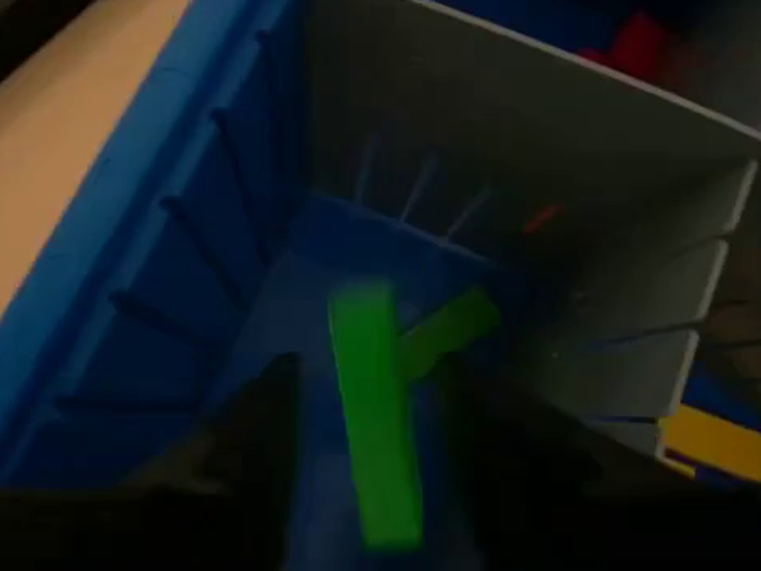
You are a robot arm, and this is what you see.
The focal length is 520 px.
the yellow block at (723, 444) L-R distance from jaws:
23.0 cm to the right
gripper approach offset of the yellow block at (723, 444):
16.3 cm
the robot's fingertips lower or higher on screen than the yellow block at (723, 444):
higher
